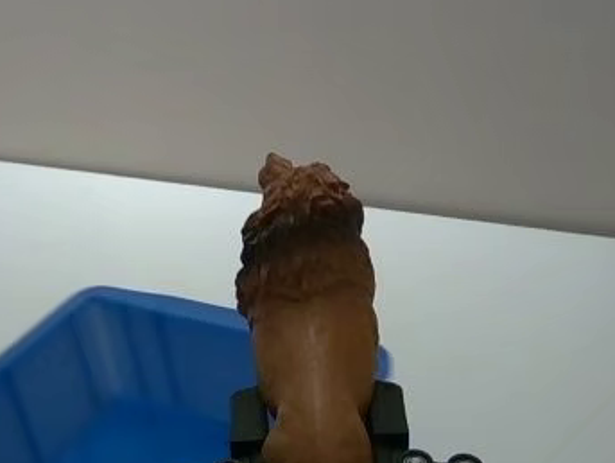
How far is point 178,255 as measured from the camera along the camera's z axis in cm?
54.0

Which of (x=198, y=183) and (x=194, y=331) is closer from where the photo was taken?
(x=194, y=331)

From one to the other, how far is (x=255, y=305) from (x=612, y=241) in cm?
40.5

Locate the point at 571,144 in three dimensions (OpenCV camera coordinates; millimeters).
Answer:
(186, -62, 501)

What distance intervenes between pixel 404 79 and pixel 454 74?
1.49 inches

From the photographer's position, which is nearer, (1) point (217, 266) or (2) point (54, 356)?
(2) point (54, 356)

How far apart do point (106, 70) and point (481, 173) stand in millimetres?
337

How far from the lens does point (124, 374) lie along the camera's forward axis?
1.286 feet

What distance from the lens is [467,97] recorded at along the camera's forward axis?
0.514 metres

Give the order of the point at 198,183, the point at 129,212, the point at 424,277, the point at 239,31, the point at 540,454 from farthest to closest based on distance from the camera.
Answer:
the point at 198,183
the point at 129,212
the point at 239,31
the point at 424,277
the point at 540,454

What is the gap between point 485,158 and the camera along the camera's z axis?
20.96 inches

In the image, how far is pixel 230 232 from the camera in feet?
1.848

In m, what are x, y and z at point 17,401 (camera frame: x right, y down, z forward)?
(-0.140, 0.082, 0.337)

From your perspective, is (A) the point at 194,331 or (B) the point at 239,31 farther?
(B) the point at 239,31

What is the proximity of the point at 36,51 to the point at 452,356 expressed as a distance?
47.0cm

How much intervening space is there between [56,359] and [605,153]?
0.382m

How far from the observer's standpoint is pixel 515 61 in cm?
48.8

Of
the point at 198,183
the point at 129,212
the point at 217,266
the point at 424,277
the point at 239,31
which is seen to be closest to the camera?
the point at 424,277

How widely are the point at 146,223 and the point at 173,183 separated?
2.85 inches

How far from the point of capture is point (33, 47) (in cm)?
64.4

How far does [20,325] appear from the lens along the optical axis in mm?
478

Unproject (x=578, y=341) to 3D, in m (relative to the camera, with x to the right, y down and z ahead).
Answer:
(0.160, 0.065, 0.419)

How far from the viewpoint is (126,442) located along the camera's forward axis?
0.372 metres
